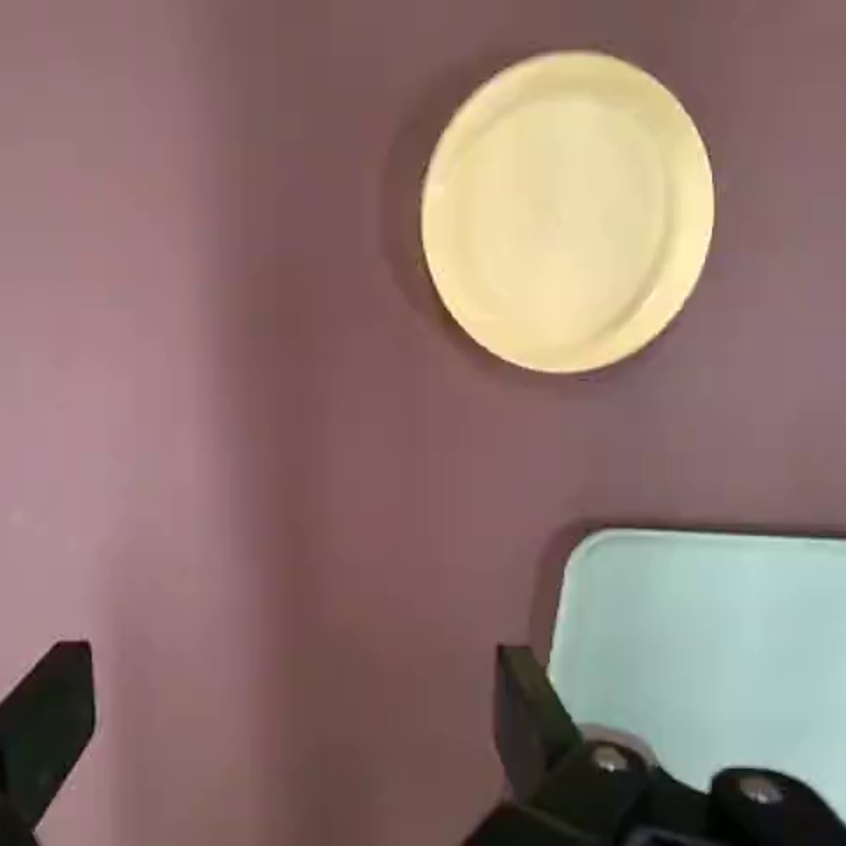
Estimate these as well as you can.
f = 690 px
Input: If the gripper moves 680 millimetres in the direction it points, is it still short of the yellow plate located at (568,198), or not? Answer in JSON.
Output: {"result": false}
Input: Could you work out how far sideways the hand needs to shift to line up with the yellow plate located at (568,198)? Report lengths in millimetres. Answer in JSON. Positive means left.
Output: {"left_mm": -149}
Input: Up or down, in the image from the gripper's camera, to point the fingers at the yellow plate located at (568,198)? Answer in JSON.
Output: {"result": "up"}
